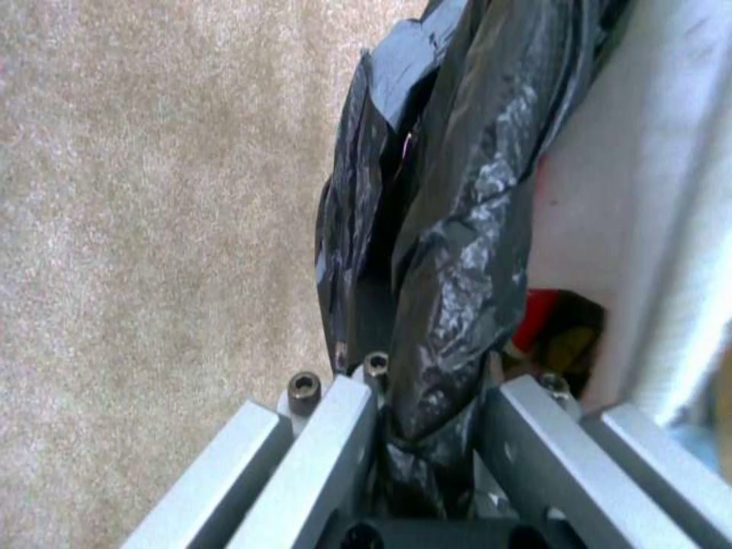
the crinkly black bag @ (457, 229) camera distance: 74 mm
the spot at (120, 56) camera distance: 317 mm
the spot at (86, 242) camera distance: 303 mm
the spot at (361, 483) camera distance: 86 mm
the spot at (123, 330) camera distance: 318 mm
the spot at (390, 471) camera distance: 84 mm
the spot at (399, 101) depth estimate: 104 mm
